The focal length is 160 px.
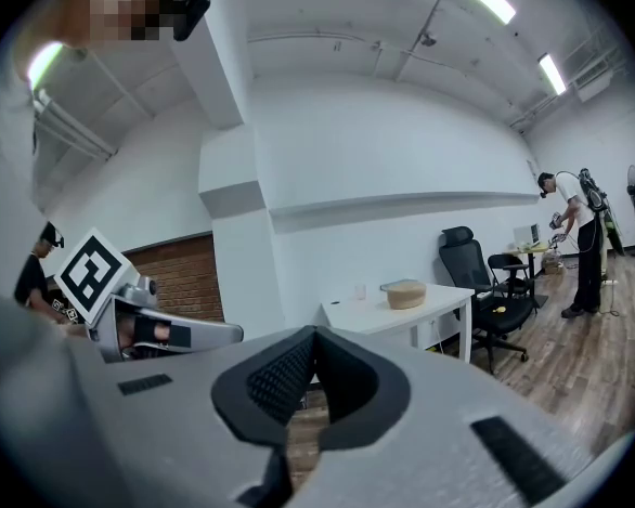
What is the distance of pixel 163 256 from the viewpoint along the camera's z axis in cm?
116.0

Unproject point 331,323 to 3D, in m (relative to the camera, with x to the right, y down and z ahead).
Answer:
(0.069, 0.355, 0.803)

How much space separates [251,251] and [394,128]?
5.457ft

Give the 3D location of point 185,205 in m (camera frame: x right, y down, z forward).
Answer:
(-1.064, -0.384, 1.073)

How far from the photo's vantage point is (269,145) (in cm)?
109.0

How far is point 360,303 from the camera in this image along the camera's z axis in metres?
1.040

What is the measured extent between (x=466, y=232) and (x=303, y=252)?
153.5cm

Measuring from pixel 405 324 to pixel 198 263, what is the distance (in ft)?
4.908

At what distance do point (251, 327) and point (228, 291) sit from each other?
290 mm

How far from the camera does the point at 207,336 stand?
113mm

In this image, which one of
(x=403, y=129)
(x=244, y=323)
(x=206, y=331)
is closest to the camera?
(x=206, y=331)

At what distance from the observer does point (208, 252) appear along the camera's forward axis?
1191 mm

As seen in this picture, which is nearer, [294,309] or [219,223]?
[219,223]

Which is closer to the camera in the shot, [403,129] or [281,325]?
[281,325]

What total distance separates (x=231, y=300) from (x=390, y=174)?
5.007ft

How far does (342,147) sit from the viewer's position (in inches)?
45.09

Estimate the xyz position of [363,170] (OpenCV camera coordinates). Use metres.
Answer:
(0.360, -0.646, 1.158)

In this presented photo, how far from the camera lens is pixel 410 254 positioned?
4.364 feet

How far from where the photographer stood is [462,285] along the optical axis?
113.1 cm

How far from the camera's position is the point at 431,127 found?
1.282 metres

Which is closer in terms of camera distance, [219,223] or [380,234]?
[219,223]

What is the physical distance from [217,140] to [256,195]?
0.550 m

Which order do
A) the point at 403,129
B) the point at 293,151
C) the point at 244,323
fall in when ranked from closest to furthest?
1. the point at 244,323
2. the point at 293,151
3. the point at 403,129
